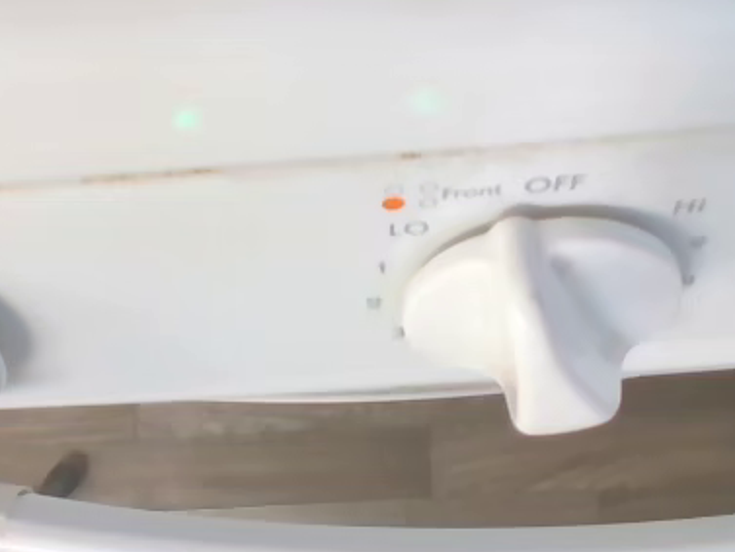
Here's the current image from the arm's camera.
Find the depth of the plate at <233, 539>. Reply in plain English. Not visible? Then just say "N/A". N/A
